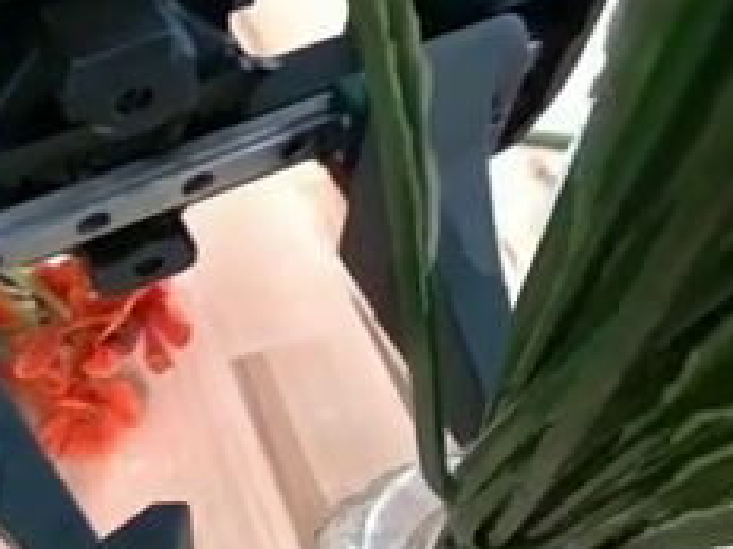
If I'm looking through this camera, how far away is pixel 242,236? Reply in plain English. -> 13.4 inches from the camera.
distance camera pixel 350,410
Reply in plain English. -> Approximately 11.7 inches.
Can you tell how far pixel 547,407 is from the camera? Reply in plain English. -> I'd say 3.7 inches.
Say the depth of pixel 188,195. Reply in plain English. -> Roughly 7.6 inches.
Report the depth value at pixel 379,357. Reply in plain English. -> Its depth is about 12.2 inches.
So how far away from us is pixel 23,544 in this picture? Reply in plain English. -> Approximately 5.6 inches.
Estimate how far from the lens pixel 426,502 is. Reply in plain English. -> Maybe 5.4 inches.
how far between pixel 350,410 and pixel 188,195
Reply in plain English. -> About 4.7 inches apart.
